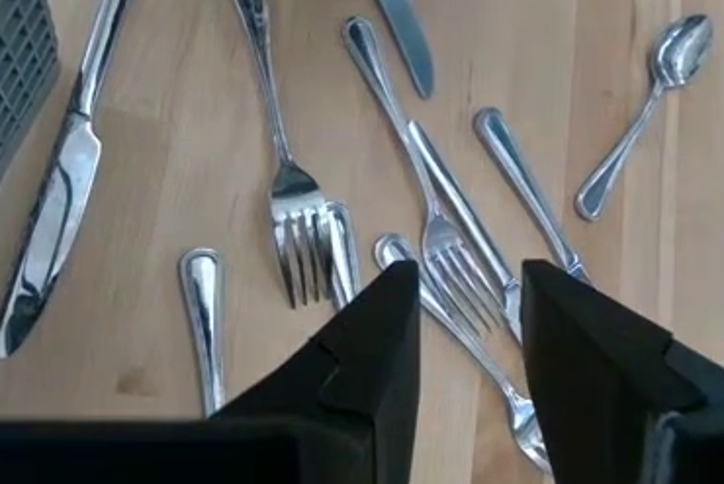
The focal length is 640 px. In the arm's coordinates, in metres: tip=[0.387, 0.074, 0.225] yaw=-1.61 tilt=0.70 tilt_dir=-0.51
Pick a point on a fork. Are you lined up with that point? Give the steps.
Fork: pixel (300, 208)
Where the gripper would land if lowered vertically: (266, 329)
Gap right in the picture ≈ 0.010 m
Gap up in the picture ≈ 0.057 m
Picture right, in the arm's axes = (cos(yaw), sin(yaw)) = (cos(-1.61), sin(-1.61)) = (-0.039, -0.999)
Picture up, in the arm's axes = (-sin(yaw), cos(yaw)) = (0.999, -0.039)
Move = gap right × picture right + gap up × picture up = 0.010 × (-0.039, -0.999) + 0.057 × (0.999, -0.039) = (0.057, -0.012) m
New position = tip + move = (0.387, 0.074) + (0.057, -0.012) = (0.444, 0.062) m
Distance to move = √(0.057² + (-0.012)²) = 0.058 m
Lined up (within 0.02 m)? 0.058 ≥ 0.02, so no
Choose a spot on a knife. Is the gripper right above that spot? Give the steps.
Knife: pixel (79, 149)
Where the gripper would land if lowered vertically: (266, 329)
Gap right in the picture ≈ -0.092 m
Gap up in the picture ≈ 0.080 m
Picture right, in the arm's axes = (cos(yaw), sin(yaw)) = (cos(-1.61), sin(-1.61)) = (-0.039, -0.999)
Picture up, in the arm's axes = (-sin(yaw), cos(yaw)) = (0.999, -0.039)
Move = gap right × picture right + gap up × picture up = -0.092 × (-0.039, -0.999) + 0.080 × (0.999, -0.039) = (0.084, 0.089) m
New position = tip + move = (0.387, 0.074) + (0.084, 0.089) = (0.471, 0.163) m
Distance to move = √(0.084² + 0.089²) = 0.122 m
Lined up (within 0.02 m)? 0.122 ≥ 0.02, so no
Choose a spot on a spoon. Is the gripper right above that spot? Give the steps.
Spoon: pixel (678, 55)
Where the gripper would land if lowered vertically: (266, 329)
Gap right in the picture ≈ 0.274 m
Gap up in the picture ≈ 0.190 m
Picture right, in the arm's axes = (cos(yaw), sin(yaw)) = (cos(-1.61), sin(-1.61)) = (-0.039, -0.999)
Picture up, in the arm's axes = (-sin(yaw), cos(yaw)) = (0.999, -0.039)
Move = gap right × picture right + gap up × picture up = 0.274 × (-0.039, -0.999) + 0.190 × (0.999, -0.039) = (0.179, -0.281) m
New position = tip + move = (0.387, 0.074) + (0.179, -0.281) = (0.566, -0.207) m
Distance to move = √(0.179² + (-0.281)²) = 0.333 m
Lined up (within 0.02 m)? 0.333 ≥ 0.02, so no
